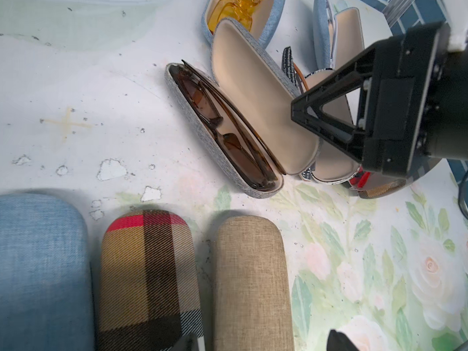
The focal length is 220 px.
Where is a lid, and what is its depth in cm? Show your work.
Location: (246, 71)
Endpoints: (214, 34), (314, 159)
Size in the image = √((314 - 214)² + (159 - 34)²) = 160 px
Physical size ≈ 15.4 cm
Distance from the camera = focal length · physical size / size in the image = 220 · 15.4 / 160 = 21.2 cm
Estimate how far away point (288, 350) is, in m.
0.169
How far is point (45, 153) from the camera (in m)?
0.169
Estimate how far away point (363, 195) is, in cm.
29.9
